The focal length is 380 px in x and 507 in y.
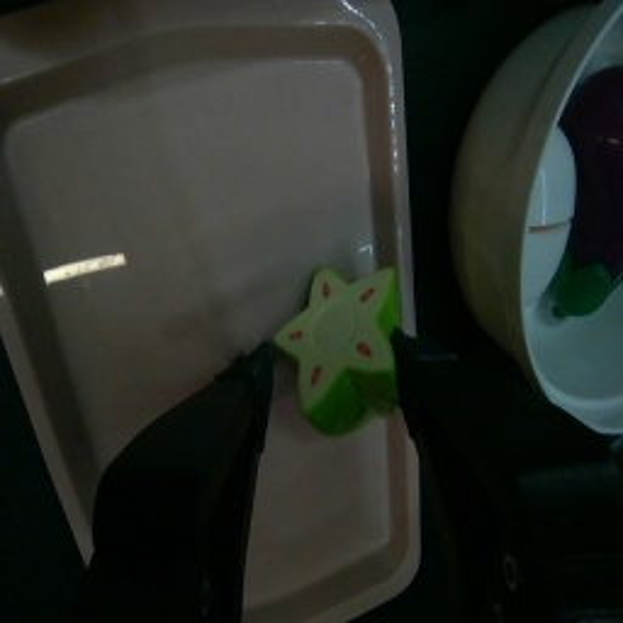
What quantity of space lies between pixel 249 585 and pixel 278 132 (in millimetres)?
152

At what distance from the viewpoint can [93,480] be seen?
14.7 cm

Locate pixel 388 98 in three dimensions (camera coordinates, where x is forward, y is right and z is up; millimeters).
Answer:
(144, 28, 60)

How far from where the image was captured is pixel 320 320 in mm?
144

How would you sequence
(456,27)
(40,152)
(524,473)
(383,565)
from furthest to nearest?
(383,565) → (456,27) → (40,152) → (524,473)

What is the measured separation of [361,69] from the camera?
14.2cm

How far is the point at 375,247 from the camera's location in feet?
0.52

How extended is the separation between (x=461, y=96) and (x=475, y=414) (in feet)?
0.37

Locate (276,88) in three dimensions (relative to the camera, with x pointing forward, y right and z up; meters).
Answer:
(0.136, -0.013, 0.059)

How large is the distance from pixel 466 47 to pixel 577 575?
0.14 metres

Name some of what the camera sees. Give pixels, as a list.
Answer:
- white round bowl (524, 244)
- flat pinkish rectangular tray (147, 293)

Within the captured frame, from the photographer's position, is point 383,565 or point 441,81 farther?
point 383,565

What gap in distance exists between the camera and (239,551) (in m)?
0.10

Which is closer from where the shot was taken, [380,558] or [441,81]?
[441,81]

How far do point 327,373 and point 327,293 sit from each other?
0.02 metres

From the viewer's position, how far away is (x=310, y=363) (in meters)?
0.14

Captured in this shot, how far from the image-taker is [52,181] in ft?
0.41

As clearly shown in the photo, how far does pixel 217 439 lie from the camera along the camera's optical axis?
84mm
